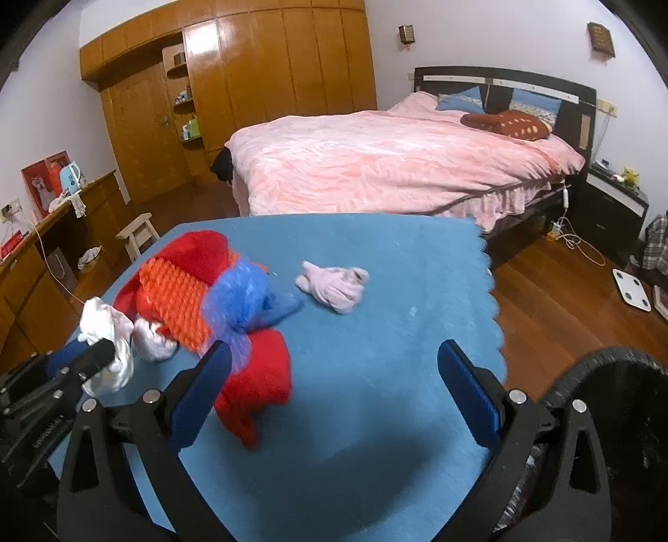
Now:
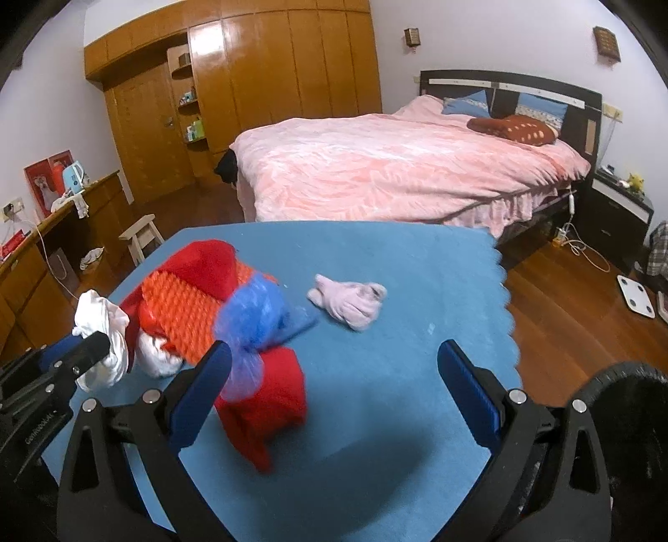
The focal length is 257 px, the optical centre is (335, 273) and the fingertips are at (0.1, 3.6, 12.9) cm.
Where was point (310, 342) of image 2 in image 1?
[297, 325]
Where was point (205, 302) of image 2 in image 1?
[198, 288]
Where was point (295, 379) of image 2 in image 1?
[282, 359]
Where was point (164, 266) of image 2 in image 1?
[160, 253]
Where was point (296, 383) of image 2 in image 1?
[283, 363]
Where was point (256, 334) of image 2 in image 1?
[242, 313]
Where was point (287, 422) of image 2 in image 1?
[273, 399]
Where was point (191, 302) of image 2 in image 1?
[185, 287]
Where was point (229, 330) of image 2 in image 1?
[215, 308]
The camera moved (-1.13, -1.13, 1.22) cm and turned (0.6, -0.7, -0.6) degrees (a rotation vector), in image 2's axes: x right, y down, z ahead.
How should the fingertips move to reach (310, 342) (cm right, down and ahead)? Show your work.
Match in image 1: (297, 325)
Lens distortion: small
With the camera's turn undone = (297, 325) rotated by (-0.6, 0.7, 0.6) degrees = (300, 327)
Shift in y = 327 - 342 = -15 px
Pixels from centre = 327 - 273 = 54 px
Depth = (focal length * move down - pixels from centre * move ahead) / shift = (257 * (-1.13) - 54 * 1.22) / (-15) = (-290.41 - 65.88) / (-15) = -356.29 / (-15) = 23.8 cm
Right of the camera ~ -2.4 cm
Down from the camera ~ 6.5 cm
From the fingertips = (right, down, depth) - fingertips = (-2.4, 6.5, 23.8) - (0.1, 3.6, 12.9) = (-2.5, 2.9, 10.9) cm
If I closed now, would that point be between the fingertips? no
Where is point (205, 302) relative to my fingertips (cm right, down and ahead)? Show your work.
Match in image 1: (198, 288)
Lens distortion: too large to triangulate
Estimated depth ~ 20.7 cm
Right of the camera ~ -11.6 cm
Down from the camera ~ 2.6 cm
From the fingertips = (right, down, depth) - fingertips = (-11.6, 2.6, 20.7) - (0.1, 3.6, 12.9) = (-11.7, -1.0, 7.8) cm
If I closed now, would that point be between the fingertips? no
